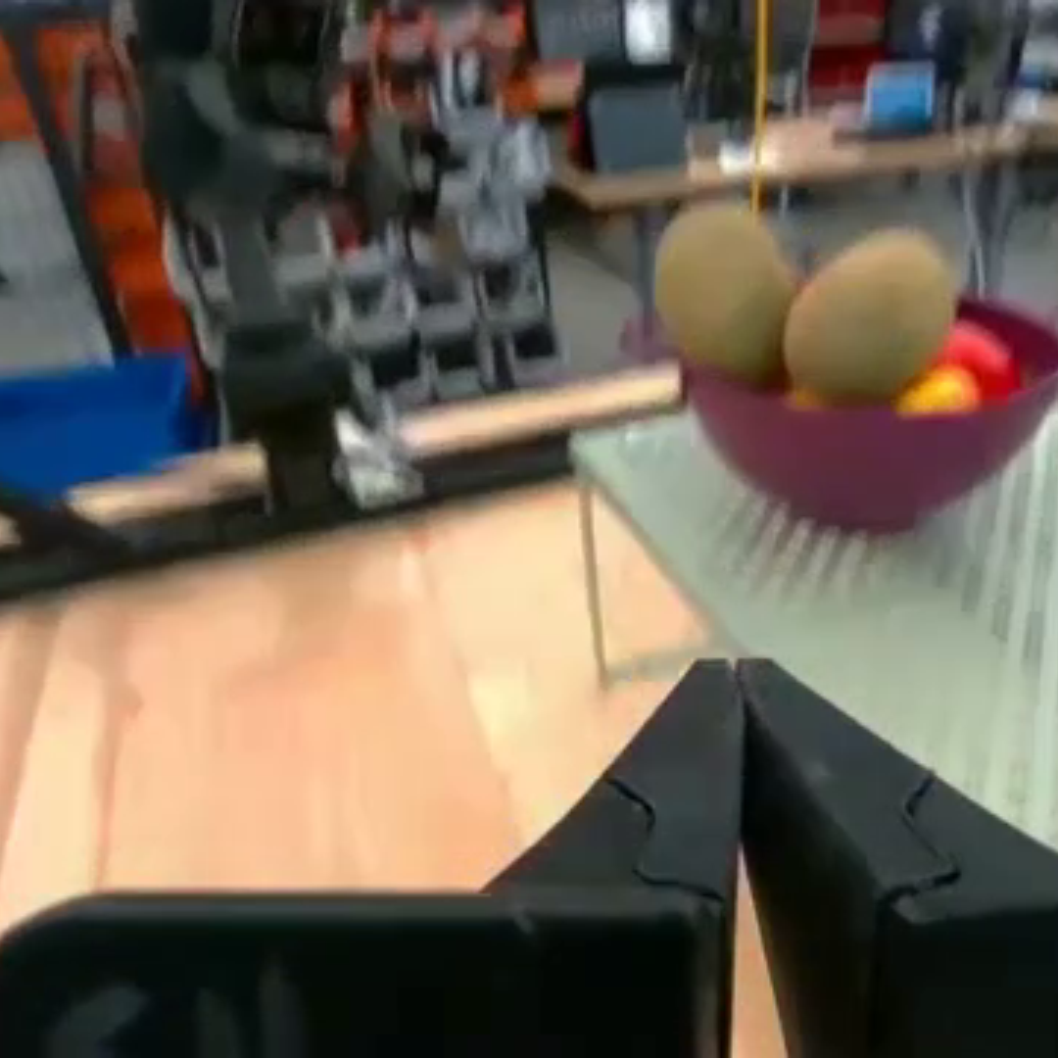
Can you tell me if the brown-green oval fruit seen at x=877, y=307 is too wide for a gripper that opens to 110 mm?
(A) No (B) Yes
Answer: (A)
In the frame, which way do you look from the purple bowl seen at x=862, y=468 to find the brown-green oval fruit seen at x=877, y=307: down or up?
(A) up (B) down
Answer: (A)
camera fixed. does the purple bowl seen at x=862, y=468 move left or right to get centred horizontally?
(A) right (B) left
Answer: (B)
